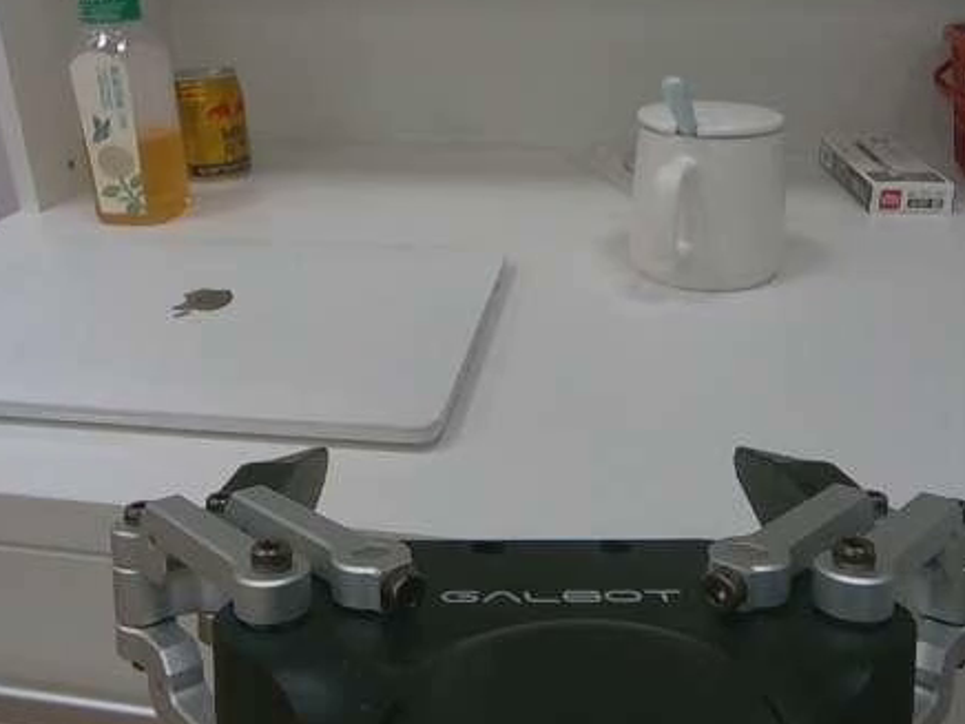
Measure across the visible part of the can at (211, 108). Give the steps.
Actual span ≈ 9.0 cm
Edges: (206, 67), (220, 174)
Span in pixels = √((220 - 206)² + (174 - 67)²) = 108 px
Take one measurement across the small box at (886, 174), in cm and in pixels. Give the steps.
Actual span ≈ 8.1 cm
Edges: (831, 174), (939, 174)
Span in pixels = 939 - 831 = 108 px
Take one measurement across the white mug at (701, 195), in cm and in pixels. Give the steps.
Actual span ≈ 8.5 cm
Edges: (634, 195), (784, 195)
Span in pixels = 784 - 634 = 150 px
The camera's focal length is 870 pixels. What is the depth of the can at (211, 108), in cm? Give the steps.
Distance from the camera = focal length · actual span / span in pixels = 870 · 9.0 / 108 = 72.5 cm
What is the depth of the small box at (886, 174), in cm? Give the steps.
Distance from the camera = focal length · actual span / span in pixels = 870 · 8.1 / 108 = 65.2 cm
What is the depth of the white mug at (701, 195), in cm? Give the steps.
Distance from the camera = focal length · actual span / span in pixels = 870 · 8.5 / 150 = 49.3 cm
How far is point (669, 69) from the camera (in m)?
0.787
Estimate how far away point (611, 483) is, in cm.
33.3
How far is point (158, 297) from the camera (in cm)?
48.5
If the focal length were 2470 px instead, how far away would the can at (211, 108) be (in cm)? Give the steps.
Distance from the camera = focal length · actual span / span in pixels = 2470 · 9.0 / 108 = 205.8 cm
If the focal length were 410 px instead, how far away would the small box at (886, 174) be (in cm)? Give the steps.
Distance from the camera = focal length · actual span / span in pixels = 410 · 8.1 / 108 = 30.8 cm
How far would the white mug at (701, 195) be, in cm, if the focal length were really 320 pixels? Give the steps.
Distance from the camera = focal length · actual span / span in pixels = 320 · 8.5 / 150 = 18.1 cm
